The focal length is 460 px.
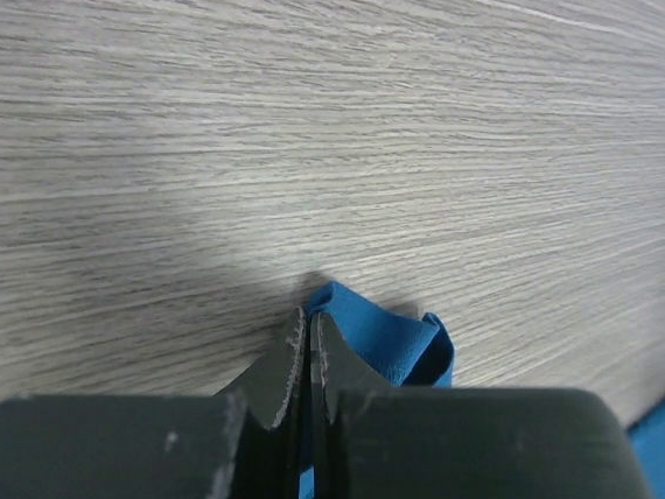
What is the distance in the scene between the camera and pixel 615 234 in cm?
26.8

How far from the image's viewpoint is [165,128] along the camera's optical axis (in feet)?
0.386

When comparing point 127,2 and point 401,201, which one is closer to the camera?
point 127,2

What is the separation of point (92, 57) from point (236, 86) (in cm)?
3.6

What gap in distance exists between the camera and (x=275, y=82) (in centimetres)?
13.3

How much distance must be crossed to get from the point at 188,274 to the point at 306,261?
0.039m

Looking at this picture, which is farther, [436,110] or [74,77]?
[436,110]

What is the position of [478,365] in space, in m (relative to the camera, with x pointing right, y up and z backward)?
(0.067, -0.054, -0.211)

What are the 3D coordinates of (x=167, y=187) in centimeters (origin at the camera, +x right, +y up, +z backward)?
(-4.4, 1.6, -12.0)

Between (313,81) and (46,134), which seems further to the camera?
(313,81)

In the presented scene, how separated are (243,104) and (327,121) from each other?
0.094ft

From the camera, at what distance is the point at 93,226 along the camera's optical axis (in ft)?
0.365

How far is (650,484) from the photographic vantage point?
14.08 inches

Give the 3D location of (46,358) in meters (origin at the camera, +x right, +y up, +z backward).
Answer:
(-0.070, -0.027, -0.109)

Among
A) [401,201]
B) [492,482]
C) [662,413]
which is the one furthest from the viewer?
[662,413]

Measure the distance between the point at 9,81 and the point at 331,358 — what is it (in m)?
0.092

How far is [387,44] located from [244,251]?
84 mm

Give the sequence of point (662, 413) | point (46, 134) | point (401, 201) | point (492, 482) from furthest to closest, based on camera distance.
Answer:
1. point (662, 413)
2. point (401, 201)
3. point (46, 134)
4. point (492, 482)

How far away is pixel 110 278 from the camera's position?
0.115 m

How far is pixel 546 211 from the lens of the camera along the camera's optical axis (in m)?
0.223

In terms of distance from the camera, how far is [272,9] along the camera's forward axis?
0.425ft

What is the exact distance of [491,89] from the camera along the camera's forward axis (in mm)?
187

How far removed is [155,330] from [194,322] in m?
0.011
